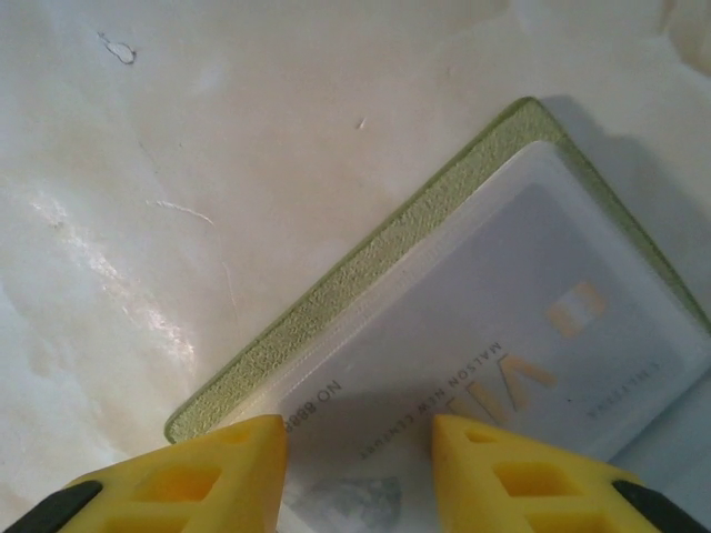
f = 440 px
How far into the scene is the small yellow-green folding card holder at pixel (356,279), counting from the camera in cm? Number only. 9.2
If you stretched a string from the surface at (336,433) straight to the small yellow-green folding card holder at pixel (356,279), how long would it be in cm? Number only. 3.3
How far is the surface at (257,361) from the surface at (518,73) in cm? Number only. 8.1
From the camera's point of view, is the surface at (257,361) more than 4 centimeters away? yes
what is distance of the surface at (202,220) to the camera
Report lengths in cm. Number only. 8.9
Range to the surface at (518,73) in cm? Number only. 8.9
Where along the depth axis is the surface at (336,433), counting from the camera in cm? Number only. 9.2
